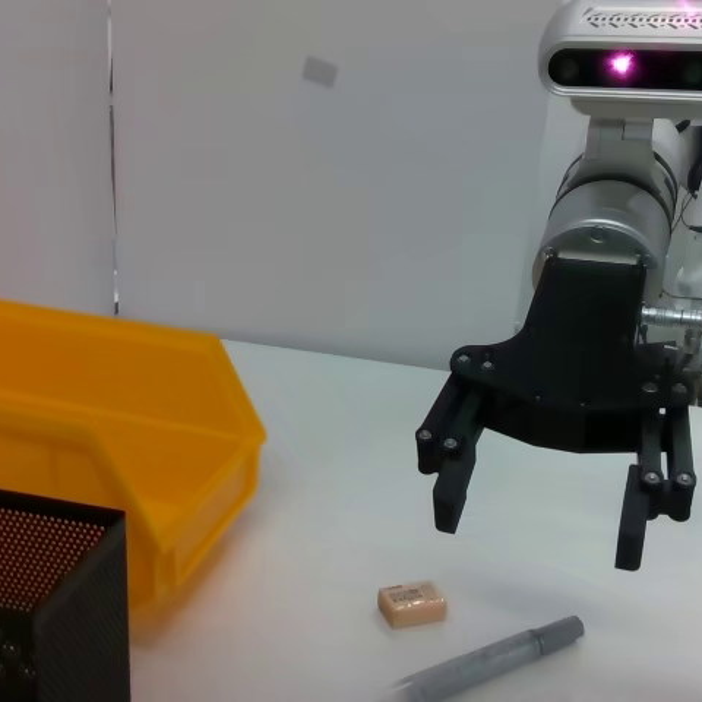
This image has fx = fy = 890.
1. How far into the scene is the grey pen, counting from the camera?
Around 0.446 m.
2. Compute the norm of the vector from the eraser @ column 411, row 603 to the grey pen @ column 493, row 663.
Close to 0.056 m.
3. Width of the eraser please.
Probably around 0.023 m.
4. how long is the thing, the eraser
Maybe 0.036 m.
5. What is the distance between the camera and the eraser?
About 0.482 m.
